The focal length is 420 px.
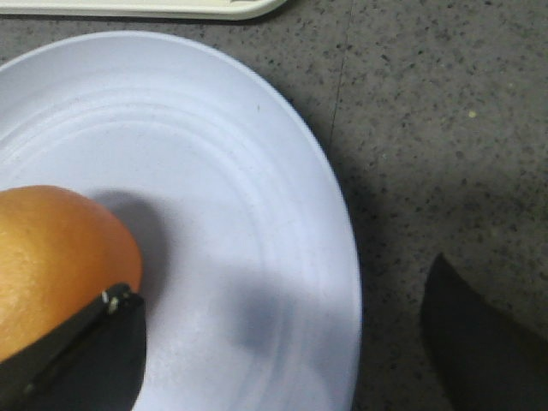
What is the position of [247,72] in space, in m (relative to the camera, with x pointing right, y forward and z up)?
(-0.009, 0.166, 0.049)

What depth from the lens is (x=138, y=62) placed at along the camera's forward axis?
0.193 metres

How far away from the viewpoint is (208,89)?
0.602 feet

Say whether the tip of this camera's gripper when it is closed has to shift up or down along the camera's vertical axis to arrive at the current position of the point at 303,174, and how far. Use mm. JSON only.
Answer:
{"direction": "up", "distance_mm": 40}

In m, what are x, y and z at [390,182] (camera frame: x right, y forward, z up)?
(0.049, 0.175, 0.005)

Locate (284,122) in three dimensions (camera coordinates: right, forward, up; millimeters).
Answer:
(5, 160, 28)

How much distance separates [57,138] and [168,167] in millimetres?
62

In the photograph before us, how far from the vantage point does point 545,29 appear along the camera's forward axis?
0.178m

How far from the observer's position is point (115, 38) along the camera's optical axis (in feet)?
0.618

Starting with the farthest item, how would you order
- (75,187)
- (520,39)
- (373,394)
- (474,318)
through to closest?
1. (75,187)
2. (520,39)
3. (373,394)
4. (474,318)

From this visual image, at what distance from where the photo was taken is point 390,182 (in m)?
0.175

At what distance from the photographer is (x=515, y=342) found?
79 millimetres

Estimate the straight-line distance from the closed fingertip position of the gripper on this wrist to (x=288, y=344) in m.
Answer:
0.048

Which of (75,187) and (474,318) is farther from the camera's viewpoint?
(75,187)

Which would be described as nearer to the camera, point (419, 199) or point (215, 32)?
point (419, 199)

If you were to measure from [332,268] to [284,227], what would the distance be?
1.19 inches

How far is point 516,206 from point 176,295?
140 mm

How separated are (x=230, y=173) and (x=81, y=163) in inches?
3.02

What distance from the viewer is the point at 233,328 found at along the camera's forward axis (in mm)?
171

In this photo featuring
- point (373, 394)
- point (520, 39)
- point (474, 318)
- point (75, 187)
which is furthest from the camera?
point (75, 187)

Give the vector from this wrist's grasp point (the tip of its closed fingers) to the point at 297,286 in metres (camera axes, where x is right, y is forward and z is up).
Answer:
(0.007, 0.045, -0.003)

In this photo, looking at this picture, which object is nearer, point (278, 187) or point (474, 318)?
point (474, 318)

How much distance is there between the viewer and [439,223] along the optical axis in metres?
0.166

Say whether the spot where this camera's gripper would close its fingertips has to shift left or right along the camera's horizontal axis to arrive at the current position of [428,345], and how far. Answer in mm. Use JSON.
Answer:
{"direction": "right", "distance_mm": 38}

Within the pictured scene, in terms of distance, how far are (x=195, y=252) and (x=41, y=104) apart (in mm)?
108

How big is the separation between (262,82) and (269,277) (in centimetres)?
7.7

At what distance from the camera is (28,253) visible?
5.35 inches
